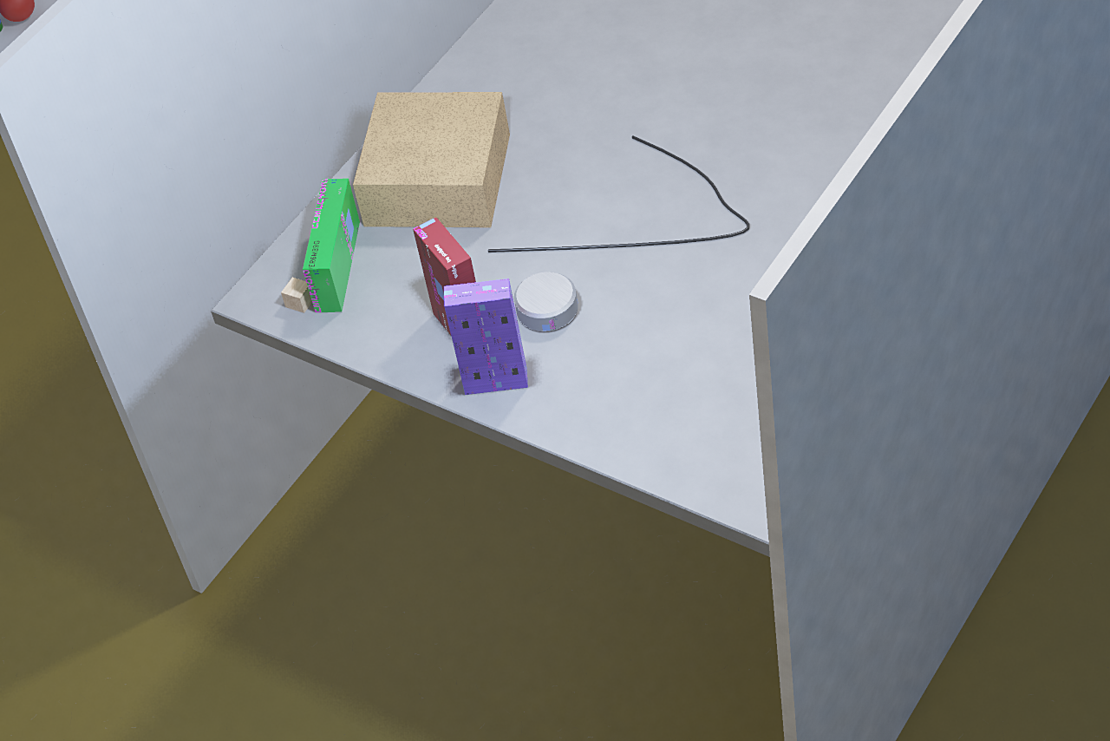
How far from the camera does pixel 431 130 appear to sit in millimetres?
3130

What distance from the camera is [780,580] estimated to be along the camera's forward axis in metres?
2.72

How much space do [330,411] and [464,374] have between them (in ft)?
3.79

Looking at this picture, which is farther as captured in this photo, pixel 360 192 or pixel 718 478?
pixel 360 192

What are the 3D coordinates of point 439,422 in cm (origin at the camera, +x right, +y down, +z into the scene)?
(-21.3, 9.6, 401.6)

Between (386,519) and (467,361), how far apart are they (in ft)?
3.54

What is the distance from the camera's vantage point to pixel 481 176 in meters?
3.06

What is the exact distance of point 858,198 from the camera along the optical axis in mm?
2463

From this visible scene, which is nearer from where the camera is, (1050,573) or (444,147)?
(444,147)

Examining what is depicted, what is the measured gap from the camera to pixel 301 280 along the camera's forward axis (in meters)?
3.04

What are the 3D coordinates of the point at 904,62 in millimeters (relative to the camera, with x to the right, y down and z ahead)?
(517, -455, 3231)

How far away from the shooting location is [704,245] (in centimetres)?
303.5

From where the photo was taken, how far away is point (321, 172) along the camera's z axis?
369.6 centimetres

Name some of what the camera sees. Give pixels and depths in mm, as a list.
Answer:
- can (545, 301): 2954 mm
- box (433, 159): 3090 mm

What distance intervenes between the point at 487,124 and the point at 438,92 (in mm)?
108

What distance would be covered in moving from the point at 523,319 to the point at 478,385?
0.13 m

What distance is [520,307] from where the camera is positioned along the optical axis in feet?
9.69

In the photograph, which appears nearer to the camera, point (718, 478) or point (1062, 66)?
point (718, 478)
